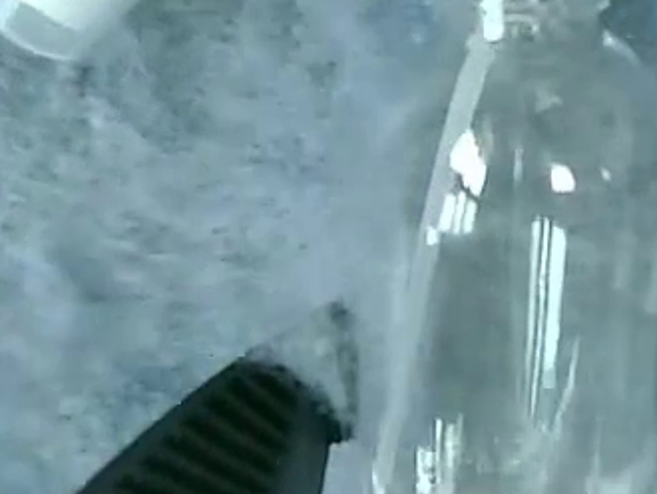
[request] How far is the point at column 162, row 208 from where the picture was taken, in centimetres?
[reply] 13
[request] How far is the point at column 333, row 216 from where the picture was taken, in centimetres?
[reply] 13
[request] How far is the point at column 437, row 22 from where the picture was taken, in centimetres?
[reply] 12
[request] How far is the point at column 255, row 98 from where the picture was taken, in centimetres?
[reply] 12
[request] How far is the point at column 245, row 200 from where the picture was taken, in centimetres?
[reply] 13
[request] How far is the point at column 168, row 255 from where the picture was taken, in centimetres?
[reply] 14
